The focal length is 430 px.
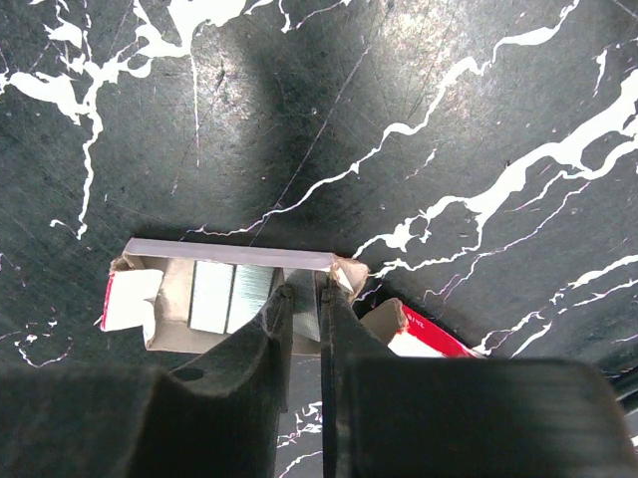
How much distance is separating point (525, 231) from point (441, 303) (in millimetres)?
39

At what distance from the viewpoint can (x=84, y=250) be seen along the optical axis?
0.147 metres

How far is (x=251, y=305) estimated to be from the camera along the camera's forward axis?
155 mm

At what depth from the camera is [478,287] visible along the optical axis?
15.3cm

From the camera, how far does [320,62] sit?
0.376 ft

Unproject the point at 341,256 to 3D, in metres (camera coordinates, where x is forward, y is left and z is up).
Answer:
(0.147, -0.008, -0.006)

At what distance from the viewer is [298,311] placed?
6.05 inches

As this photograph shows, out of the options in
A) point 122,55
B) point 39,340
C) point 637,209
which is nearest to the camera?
point 122,55

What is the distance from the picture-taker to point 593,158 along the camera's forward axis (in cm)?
12.7

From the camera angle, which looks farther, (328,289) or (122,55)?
(328,289)

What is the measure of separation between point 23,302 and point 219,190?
90 millimetres

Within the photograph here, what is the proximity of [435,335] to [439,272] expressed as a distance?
0.073ft

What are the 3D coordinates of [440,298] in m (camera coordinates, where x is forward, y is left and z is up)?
(0.156, -0.044, -0.022)

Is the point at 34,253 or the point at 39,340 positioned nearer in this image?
the point at 34,253

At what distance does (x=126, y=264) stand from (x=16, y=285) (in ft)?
0.147

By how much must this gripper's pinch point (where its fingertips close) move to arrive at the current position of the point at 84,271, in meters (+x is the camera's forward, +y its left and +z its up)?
(0.003, 0.078, 0.008)

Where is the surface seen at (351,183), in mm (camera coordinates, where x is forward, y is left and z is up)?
(133, -10, 17)

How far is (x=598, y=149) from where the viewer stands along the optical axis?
0.126 metres

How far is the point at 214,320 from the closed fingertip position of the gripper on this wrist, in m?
0.037

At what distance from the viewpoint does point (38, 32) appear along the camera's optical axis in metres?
0.112

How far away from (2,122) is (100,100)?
3.0 cm

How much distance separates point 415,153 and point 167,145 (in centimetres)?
7.3

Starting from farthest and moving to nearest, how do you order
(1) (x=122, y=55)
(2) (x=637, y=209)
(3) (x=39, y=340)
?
1. (3) (x=39, y=340)
2. (2) (x=637, y=209)
3. (1) (x=122, y=55)

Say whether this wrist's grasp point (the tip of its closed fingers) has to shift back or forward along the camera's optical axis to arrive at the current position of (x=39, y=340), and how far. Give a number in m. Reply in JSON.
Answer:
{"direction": "forward", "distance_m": 0.021}

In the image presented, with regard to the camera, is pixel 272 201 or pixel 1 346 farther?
pixel 1 346

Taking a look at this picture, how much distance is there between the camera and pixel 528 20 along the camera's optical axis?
10.8 cm

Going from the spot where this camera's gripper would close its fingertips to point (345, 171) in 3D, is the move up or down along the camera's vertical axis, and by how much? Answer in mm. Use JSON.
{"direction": "up", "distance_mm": 39}
